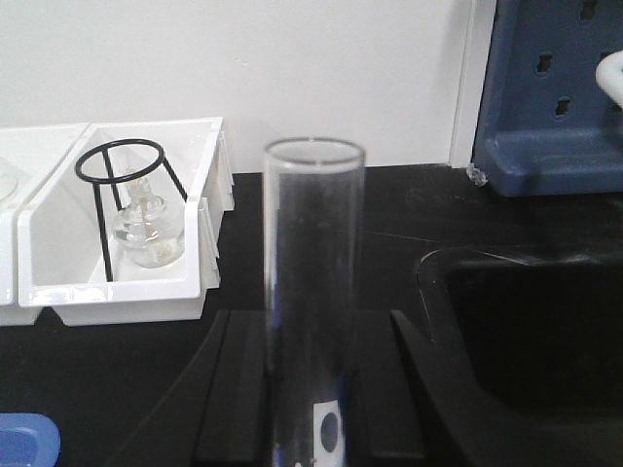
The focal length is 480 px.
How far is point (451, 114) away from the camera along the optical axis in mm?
627

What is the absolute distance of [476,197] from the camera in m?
0.597

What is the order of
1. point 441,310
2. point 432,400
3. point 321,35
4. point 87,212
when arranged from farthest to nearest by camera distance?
point 321,35, point 87,212, point 441,310, point 432,400

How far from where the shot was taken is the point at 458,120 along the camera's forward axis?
2.046 ft

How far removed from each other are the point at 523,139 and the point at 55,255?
1.767 feet

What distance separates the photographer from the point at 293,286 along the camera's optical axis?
8.7 cm

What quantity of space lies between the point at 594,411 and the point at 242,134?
57.3 cm

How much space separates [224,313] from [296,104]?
1.753 feet

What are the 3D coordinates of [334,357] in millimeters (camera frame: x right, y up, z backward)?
(4, -26, -91)

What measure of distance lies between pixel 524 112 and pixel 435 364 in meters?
0.583

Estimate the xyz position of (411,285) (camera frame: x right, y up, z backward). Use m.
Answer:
(0.099, -0.065, -0.482)

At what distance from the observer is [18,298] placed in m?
0.422

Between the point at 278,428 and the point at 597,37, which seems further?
the point at 597,37

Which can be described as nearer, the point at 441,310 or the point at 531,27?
the point at 441,310

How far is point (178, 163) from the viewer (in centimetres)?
57.5

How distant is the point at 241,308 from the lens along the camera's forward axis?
46.7 centimetres

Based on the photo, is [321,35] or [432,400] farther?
[321,35]

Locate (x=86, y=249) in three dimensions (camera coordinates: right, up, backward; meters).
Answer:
(-0.236, -0.031, -0.509)

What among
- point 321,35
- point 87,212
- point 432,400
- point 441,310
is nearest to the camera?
point 432,400

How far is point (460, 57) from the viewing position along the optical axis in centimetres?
58.4

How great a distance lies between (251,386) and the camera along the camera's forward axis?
85 millimetres

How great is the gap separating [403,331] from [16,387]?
16.78 inches
